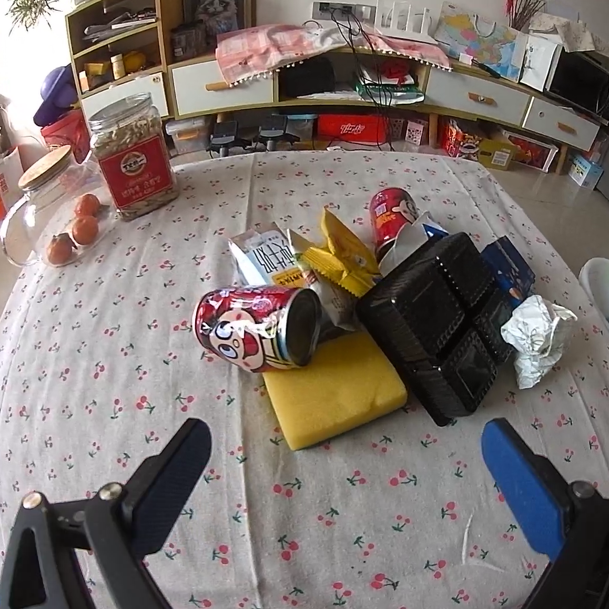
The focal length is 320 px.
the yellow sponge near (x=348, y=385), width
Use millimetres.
~83 mm
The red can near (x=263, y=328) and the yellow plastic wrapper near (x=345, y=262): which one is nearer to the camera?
the red can
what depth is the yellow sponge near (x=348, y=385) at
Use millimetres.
~212 mm
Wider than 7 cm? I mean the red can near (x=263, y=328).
no
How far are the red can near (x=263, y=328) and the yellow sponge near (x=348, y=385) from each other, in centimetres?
~7 cm
